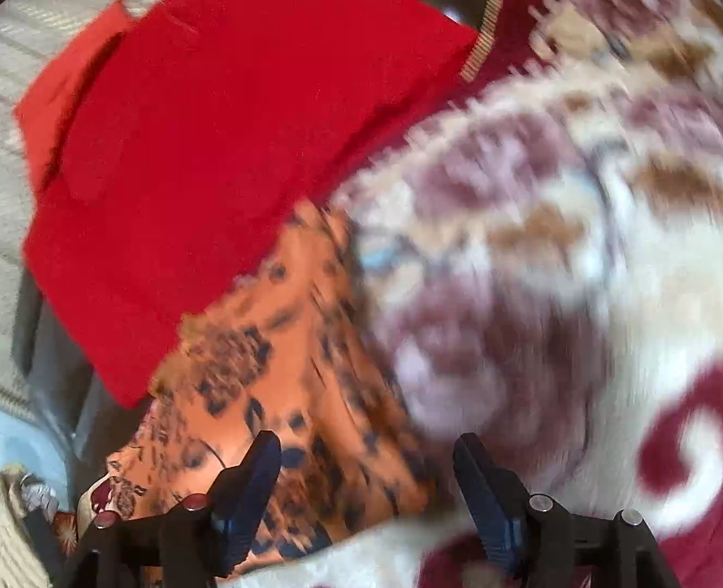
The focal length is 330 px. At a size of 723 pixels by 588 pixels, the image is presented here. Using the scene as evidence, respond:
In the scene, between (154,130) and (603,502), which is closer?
(603,502)

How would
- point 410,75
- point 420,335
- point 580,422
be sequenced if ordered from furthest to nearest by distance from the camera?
point 410,75 > point 420,335 > point 580,422

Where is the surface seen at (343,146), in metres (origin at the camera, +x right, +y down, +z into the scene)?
(-0.023, -0.196, 0.413)

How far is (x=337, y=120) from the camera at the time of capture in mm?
405

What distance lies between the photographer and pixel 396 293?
22.2 cm

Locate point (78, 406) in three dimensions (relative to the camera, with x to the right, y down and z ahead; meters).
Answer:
(-0.737, 0.255, 0.601)

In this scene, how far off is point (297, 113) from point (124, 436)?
0.74 m

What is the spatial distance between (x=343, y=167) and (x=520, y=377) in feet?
1.16

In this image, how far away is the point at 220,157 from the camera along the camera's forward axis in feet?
1.40

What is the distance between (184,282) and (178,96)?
304 mm

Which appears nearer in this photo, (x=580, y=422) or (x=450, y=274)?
(x=580, y=422)

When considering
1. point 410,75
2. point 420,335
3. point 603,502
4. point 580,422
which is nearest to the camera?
point 603,502

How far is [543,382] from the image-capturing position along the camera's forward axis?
134 mm

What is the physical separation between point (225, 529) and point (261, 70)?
1.674 ft

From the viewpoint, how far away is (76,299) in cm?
49.5

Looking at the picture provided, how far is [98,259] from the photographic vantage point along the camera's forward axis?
0.48 metres

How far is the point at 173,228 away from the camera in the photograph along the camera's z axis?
460 millimetres

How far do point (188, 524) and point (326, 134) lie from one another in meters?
0.44

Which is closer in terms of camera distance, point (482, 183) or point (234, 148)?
point (482, 183)

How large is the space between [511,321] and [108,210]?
618 mm

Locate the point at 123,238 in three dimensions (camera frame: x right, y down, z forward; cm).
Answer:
(-40.3, -11.1, 46.6)

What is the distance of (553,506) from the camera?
6.1 centimetres

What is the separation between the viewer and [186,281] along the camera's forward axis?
48.2 cm
